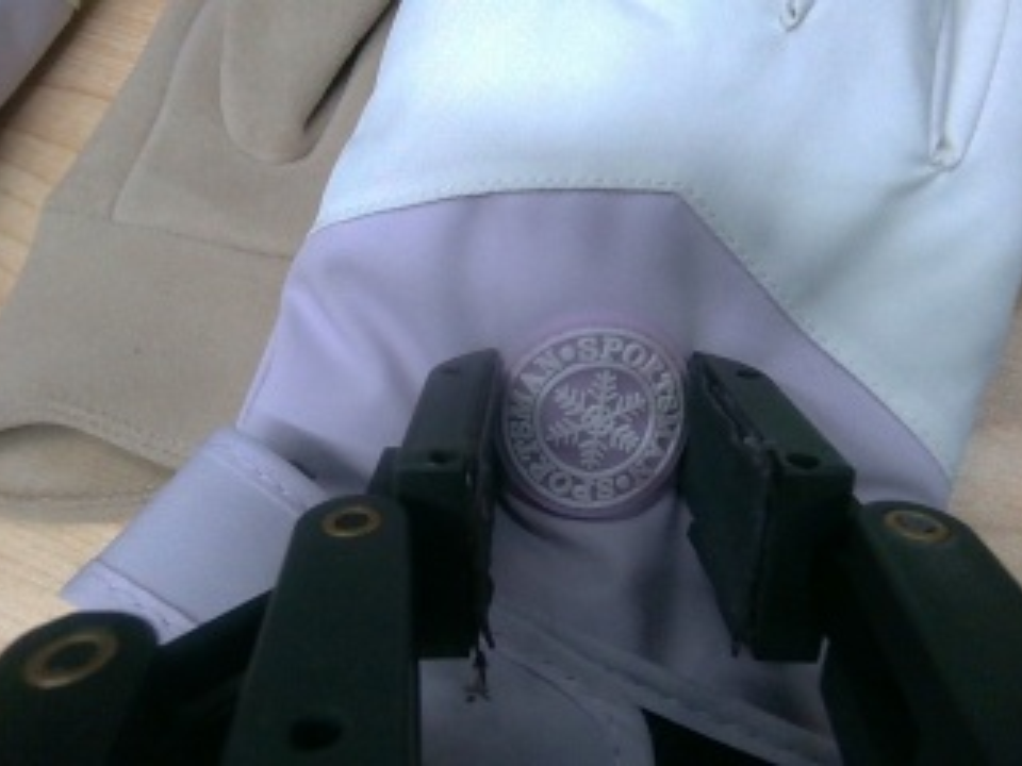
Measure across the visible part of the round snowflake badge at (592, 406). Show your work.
Physical size ≈ 2.4 cm
Endpoints: (592, 330), (592, 518)
Apparent size = 518 − 330 = 188 px
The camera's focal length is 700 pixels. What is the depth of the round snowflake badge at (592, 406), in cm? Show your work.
Depth = focal length × physical size ÷ apparent size = 700 × 2.4 ÷ 188 = 8.9 cm
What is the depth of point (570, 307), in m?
0.09
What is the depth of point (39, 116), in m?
0.17
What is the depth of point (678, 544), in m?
0.09
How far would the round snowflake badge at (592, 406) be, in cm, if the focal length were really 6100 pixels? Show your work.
Depth = focal length × physical size ÷ apparent size = 6100 × 2.4 ÷ 188 = 77.9 cm
